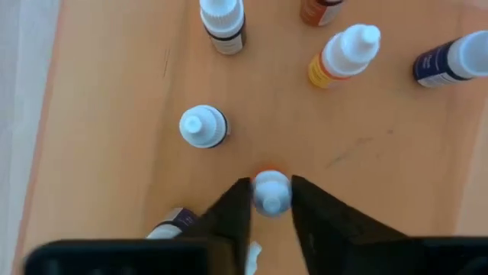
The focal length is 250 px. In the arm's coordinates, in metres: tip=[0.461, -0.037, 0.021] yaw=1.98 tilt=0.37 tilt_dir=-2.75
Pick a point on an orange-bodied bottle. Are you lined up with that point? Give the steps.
Orange-bodied bottle: pixel (271, 190)
Going straight down, the gripper lands at: (268, 183)
Gap right in the picture ≈ -0.001 m
Gap up in the picture ≈ 0.000 m
Picture right, in the arm's axes = (cos(yaw), sin(yaw)) = (cos(1.98), sin(1.98)) = (-0.398, 0.917)
Picture up, in the arm's axes = (-sin(yaw), cos(yaw)) = (-0.917, -0.398)
Move = gap right * picture right + gap up * picture up = -0.001 * (-0.398, 0.917) + 0.000 * (-0.917, -0.398) = (0.000, -0.001) m
Goal = tip + move = (0.461, -0.037) + (0.000, -0.001) = (0.461, -0.038) m
Length of the move = sqrt(0.000^2 + (-0.001)^2) = 0.001 m
Lined up (within 0.02 m)? 0.001 < 0.02, so yes
